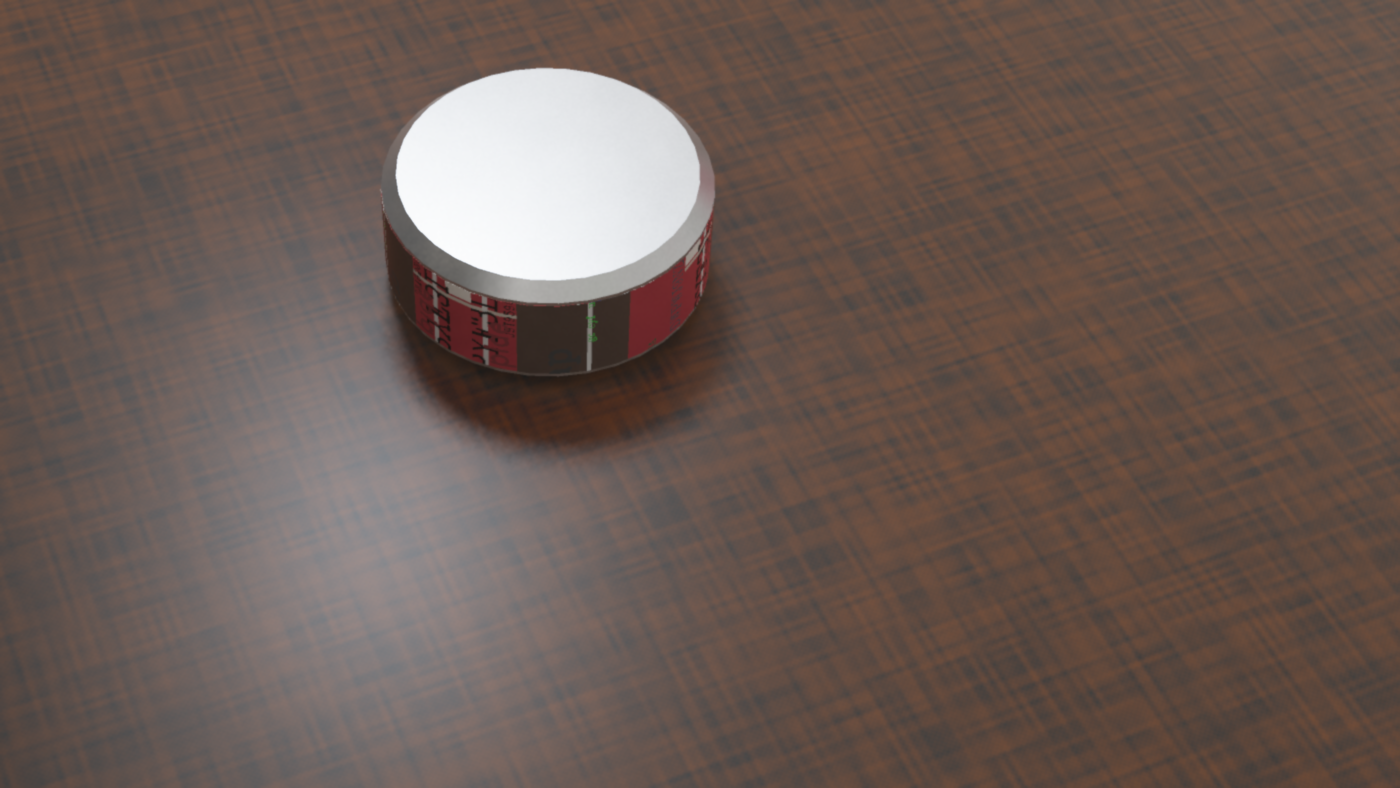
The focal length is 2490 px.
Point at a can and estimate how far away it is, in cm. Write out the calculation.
Position in the image: (547, 221)
Edge pixels: (383, 222), (712, 222)
Apparent span = 712 − 383 = 329 px
Physical span ≈ 8.2 cm
Distance from the camera = focal length × physical span ÷ apparent span = 2490 × 8.2 ÷ 329 = 62.1 cm
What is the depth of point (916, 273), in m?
0.66
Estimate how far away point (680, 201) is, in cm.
62.8
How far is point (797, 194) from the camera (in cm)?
68.1
